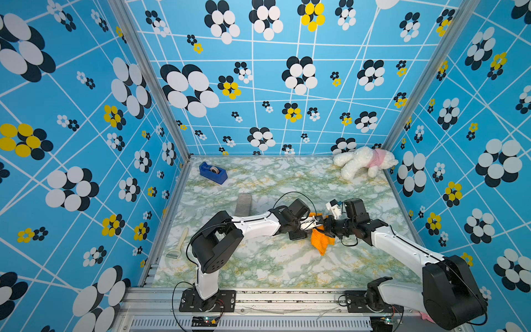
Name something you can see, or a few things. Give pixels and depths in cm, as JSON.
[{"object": "blue tape dispenser", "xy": [219, 176], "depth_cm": 105.6}, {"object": "white plush toy pink shirt", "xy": [373, 160], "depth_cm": 108.1}, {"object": "aluminium frame rail front", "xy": [257, 310], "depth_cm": 73.7}]
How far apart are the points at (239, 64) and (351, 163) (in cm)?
73.9
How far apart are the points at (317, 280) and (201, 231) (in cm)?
53.8
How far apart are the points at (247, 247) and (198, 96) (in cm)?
74.1
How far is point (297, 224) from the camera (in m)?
0.77
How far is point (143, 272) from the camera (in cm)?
86.6
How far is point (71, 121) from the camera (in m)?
0.56
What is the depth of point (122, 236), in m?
0.75
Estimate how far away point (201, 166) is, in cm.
110.5
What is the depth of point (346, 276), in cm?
81.0
